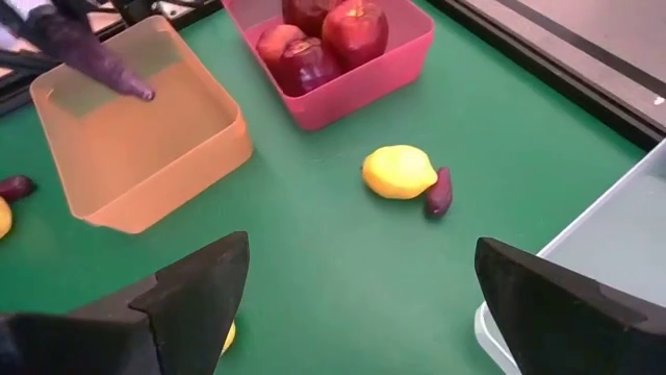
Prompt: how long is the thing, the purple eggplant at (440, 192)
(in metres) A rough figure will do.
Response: 0.05 m.

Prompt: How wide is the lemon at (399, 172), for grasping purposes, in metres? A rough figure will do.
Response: 0.07 m.

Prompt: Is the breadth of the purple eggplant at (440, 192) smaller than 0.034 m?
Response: Yes.

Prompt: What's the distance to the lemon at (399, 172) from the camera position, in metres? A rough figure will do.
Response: 0.31 m.

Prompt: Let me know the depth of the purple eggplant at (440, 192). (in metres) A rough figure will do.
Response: 0.32 m.

